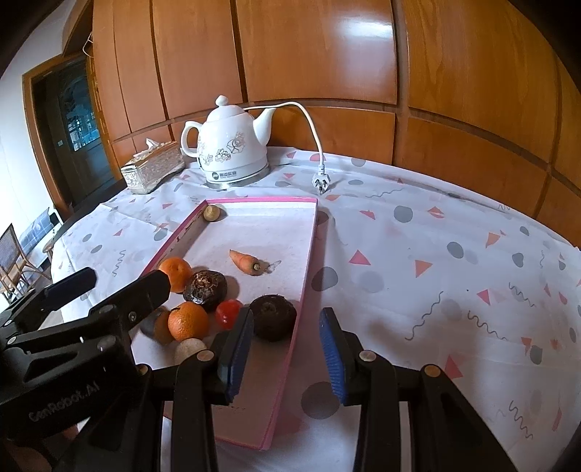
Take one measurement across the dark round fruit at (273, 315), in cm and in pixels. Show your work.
True size ≈ 4.2 cm
Opposite edges: (269, 294), (278, 341)
Apparent size = sqrt((278 - 269)^2 + (341 - 294)^2) = 48 px
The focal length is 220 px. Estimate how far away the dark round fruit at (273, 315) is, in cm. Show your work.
Distance from the camera = focal length * true size / apparent size = 220 * 4.2 / 48 = 19.2 cm
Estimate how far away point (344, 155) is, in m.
0.467
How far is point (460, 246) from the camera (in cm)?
26.3
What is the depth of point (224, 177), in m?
0.439
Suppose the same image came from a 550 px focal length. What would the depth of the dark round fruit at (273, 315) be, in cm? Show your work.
Distance from the camera = focal length * true size / apparent size = 550 * 4.2 / 48 = 48.1 cm
